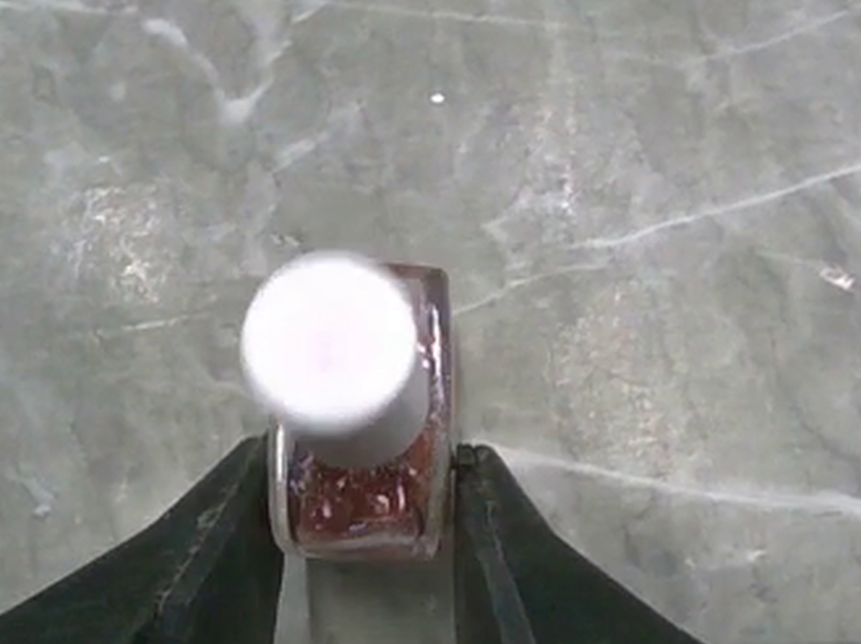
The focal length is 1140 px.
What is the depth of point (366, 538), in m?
0.128
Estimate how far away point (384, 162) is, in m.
0.173
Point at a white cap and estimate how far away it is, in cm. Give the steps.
Location: (330, 324)
Endpoints: (247, 376), (419, 347)
Size in pixels = √((419 − 247)² + (376 − 347)²) = 174 px
True size ≈ 1.5 cm
Distance = focal length × true size / size in pixels = 1140 × 1.5 / 174 = 9.8 cm
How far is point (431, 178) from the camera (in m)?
0.171
